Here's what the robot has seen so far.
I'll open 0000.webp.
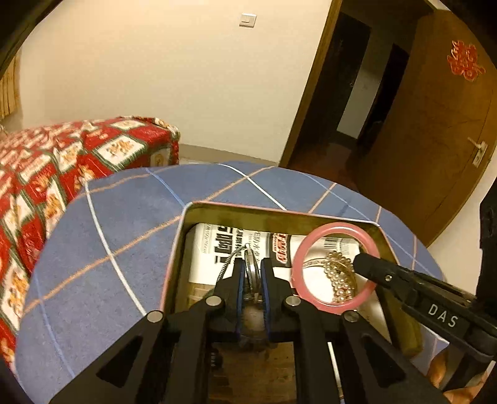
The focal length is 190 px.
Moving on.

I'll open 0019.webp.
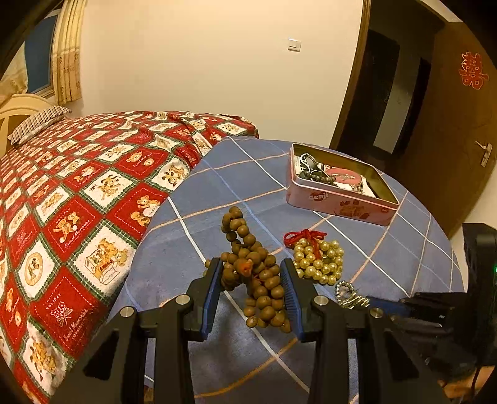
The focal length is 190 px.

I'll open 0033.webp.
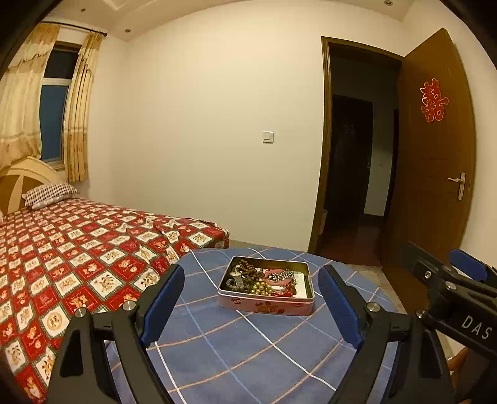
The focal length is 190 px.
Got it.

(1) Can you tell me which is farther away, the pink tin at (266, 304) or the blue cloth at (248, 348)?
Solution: The pink tin.
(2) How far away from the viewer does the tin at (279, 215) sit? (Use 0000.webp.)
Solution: 16.2 cm.
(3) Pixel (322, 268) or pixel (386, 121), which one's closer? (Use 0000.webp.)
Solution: Pixel (322, 268).
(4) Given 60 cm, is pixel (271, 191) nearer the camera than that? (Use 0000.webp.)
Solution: Yes.
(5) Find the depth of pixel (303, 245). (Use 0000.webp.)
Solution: 15.6 cm.
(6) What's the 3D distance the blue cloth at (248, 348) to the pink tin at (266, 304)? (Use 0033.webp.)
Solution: 10.0 cm.
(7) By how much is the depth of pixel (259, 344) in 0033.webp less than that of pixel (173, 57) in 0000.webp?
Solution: 53.5 cm.
